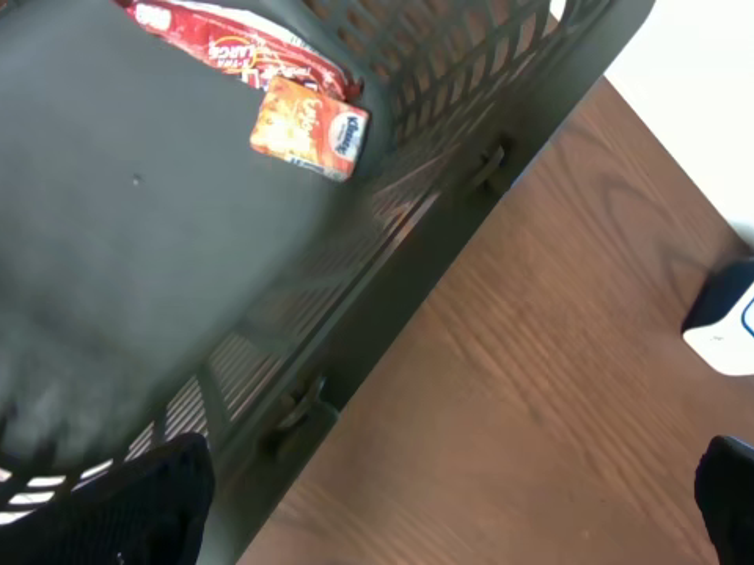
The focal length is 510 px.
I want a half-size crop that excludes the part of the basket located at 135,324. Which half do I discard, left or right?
Left.
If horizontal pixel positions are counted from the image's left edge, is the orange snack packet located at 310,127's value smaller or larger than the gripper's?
Smaller.
